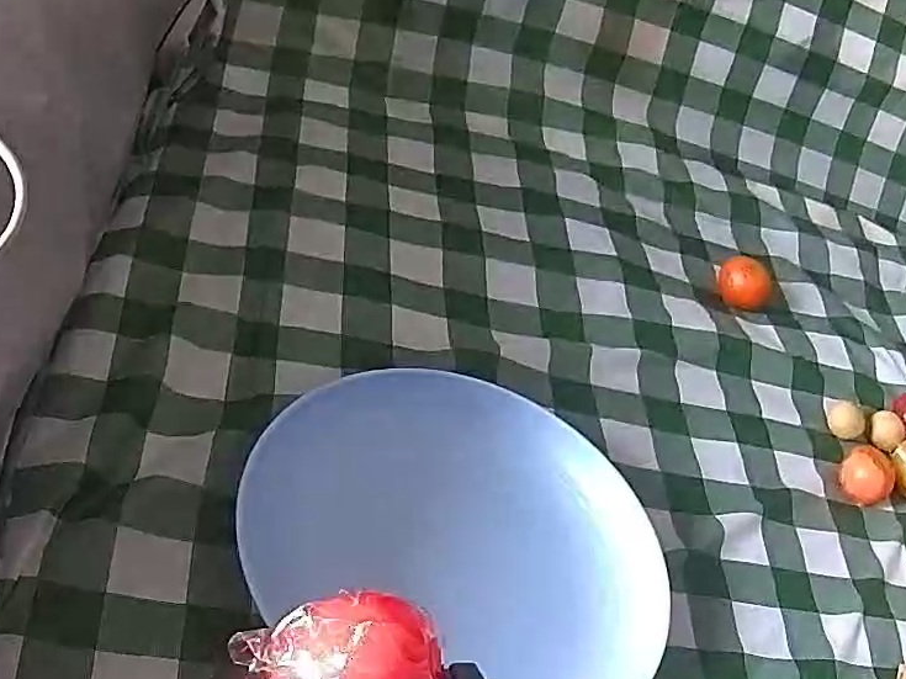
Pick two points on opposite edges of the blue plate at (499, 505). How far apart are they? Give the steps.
True span ≈ 19.3 cm
Opposite edges: (253, 452), (669, 616)
Span in pixels = √((669 - 253)² + (616 - 452)²) = 447 px
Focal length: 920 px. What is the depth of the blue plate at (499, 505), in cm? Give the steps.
Depth = focal length × true span / span in pixels = 920 × 19.3 / 447 = 39.7 cm
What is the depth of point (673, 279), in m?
0.577
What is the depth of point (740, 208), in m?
0.645
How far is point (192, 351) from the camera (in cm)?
43.6
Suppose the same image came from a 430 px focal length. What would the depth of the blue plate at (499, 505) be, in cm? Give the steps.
Depth = focal length × true span / span in pixels = 430 × 19.3 / 447 = 18.6 cm
